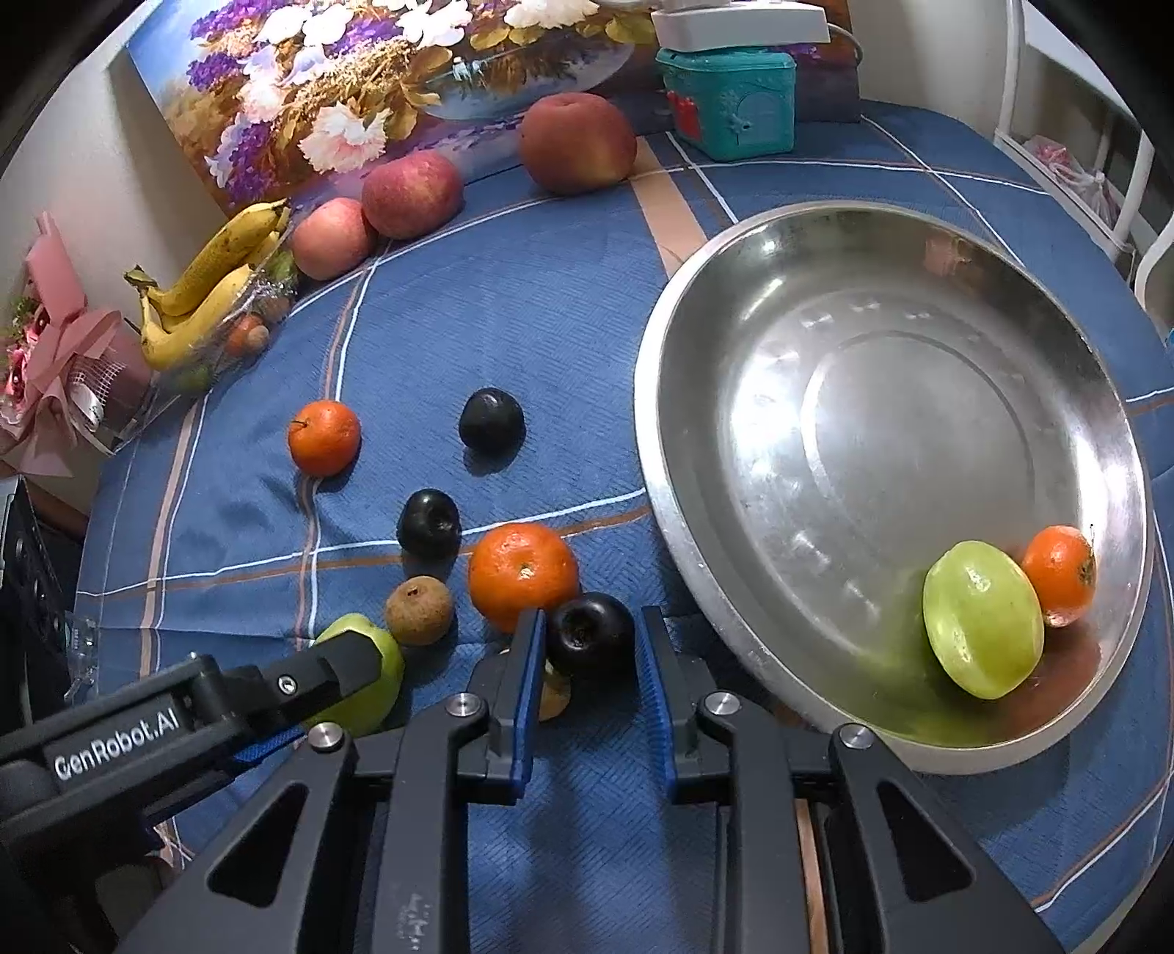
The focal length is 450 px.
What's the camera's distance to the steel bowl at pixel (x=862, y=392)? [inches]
about 6.1 inches
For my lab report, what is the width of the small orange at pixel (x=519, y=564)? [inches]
about 1.4 inches
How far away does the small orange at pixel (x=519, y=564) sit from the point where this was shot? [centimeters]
about 13.7 centimeters
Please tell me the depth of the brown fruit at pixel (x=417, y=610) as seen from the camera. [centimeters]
about 14.8 centimeters
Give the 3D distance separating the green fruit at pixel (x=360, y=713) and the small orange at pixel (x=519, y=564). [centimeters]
about 8.1 centimeters
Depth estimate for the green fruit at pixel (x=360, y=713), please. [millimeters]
about 132 millimeters
